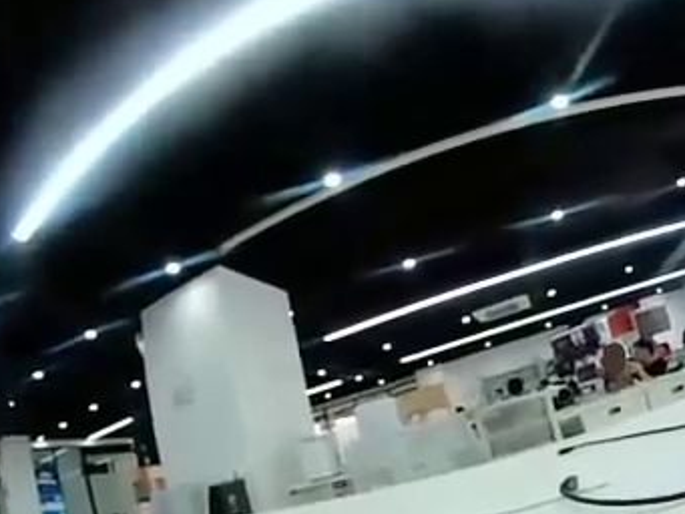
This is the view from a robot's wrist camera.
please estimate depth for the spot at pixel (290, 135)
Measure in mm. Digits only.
2986

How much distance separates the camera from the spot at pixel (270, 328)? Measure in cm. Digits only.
370.5

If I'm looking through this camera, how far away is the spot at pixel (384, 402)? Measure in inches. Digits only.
99.8

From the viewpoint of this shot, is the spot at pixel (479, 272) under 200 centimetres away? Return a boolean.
false

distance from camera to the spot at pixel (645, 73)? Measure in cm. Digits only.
248.7

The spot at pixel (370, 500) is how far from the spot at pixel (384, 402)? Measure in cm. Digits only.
170.7

